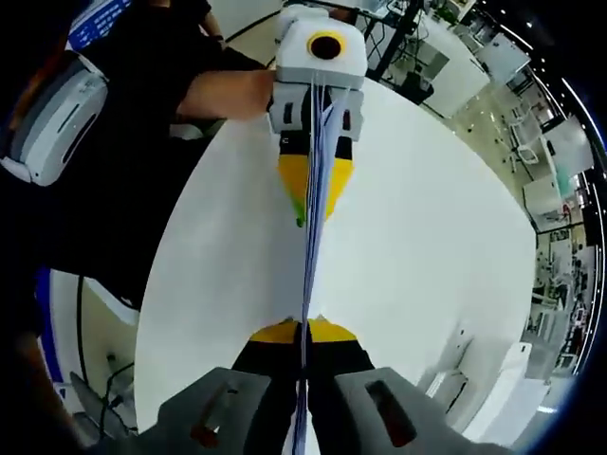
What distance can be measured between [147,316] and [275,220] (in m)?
0.268

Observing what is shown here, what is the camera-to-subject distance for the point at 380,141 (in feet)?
1.072

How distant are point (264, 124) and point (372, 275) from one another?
0.301 m

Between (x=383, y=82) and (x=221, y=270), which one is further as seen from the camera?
(x=383, y=82)

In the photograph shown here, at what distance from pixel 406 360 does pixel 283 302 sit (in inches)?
9.98

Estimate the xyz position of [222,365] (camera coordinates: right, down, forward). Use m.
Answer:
(-0.122, 0.205, 0.235)

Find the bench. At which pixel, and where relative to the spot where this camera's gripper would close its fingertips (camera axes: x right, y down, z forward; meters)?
(436,246), offset (0.237, -0.025, 0.181)

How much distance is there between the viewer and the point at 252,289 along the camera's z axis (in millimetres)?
261

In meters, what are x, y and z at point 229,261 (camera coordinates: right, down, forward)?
(-0.102, 0.043, 0.262)

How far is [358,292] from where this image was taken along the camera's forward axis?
0.279 metres

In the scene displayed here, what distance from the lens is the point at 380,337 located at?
0.890 feet

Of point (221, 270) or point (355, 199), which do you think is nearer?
point (221, 270)

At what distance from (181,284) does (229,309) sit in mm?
82

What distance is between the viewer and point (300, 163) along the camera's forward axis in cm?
13.4

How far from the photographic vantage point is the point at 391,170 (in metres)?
0.319

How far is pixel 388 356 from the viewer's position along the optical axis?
0.875 ft

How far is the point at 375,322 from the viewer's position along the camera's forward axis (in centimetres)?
27.4
